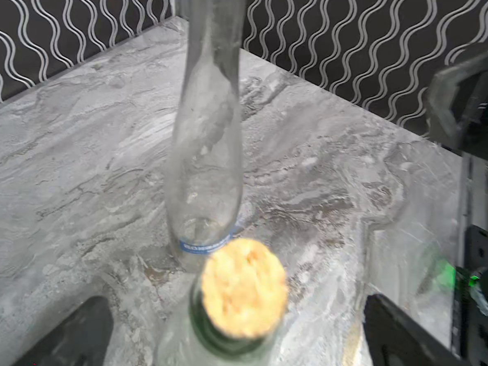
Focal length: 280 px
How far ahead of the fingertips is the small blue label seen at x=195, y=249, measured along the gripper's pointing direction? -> 0.145 metres
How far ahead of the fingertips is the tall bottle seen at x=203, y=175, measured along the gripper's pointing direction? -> 0.120 metres
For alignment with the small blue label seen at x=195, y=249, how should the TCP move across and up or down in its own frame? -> 0.045 metres to the left; 0.115 metres down
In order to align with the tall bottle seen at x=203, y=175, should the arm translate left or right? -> left
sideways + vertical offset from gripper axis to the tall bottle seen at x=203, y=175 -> 0.028 metres to the left; 0.020 metres down
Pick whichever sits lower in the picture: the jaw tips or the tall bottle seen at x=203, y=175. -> the jaw tips
